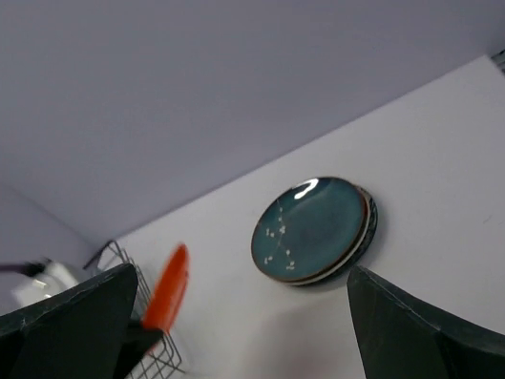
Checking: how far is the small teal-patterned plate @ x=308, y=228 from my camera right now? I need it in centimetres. Around 66.1 cm.
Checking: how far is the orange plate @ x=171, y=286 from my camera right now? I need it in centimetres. Around 45.6 cm.
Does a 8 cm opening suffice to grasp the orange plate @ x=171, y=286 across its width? Yep.
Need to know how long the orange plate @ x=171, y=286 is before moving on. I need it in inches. Around 4.2 in.
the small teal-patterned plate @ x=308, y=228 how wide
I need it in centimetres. Around 20.9 cm.
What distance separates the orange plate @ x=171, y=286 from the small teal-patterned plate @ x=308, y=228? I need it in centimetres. Around 29.3 cm.
